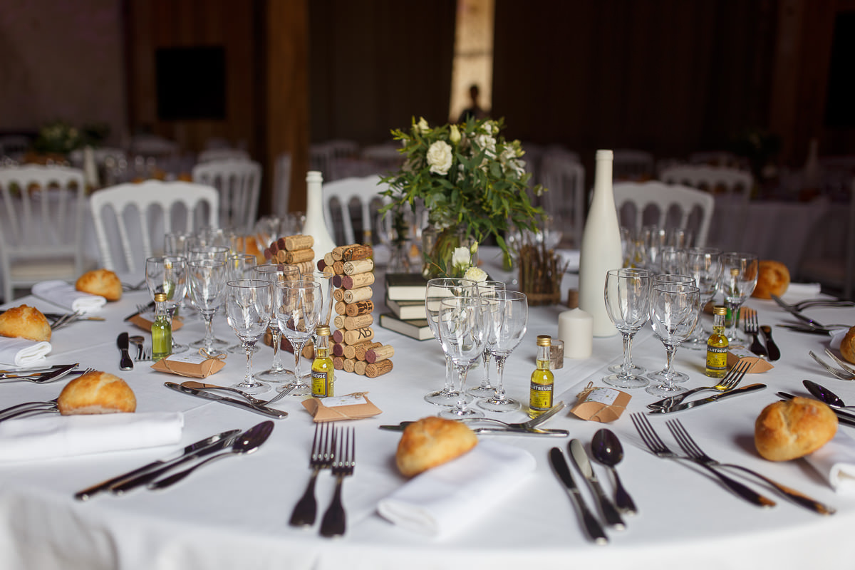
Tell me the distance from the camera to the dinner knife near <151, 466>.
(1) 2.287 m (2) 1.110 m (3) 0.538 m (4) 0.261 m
(2) 1.110 m
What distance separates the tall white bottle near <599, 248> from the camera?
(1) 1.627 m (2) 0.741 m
(1) 1.627 m
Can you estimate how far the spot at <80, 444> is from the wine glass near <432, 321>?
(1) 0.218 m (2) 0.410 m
(2) 0.410 m
